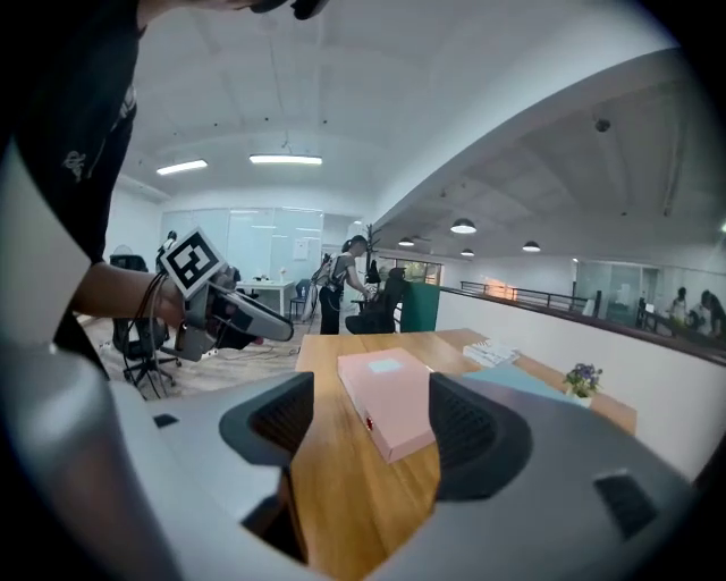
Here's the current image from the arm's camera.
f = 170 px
Checking the surface at (334, 204) against the surface at (273, 358), the farther from the camera turns out to be the surface at (334, 204).
Taking depth into account, the surface at (334, 204) and the surface at (269, 356) are 3.26m apart.
The vector from the surface at (509, 351) to the surface at (490, 353) has a length of 0.12m.
Measured in 3D, the distance from the surface at (314, 235) to the surface at (273, 358) is 2.73m.
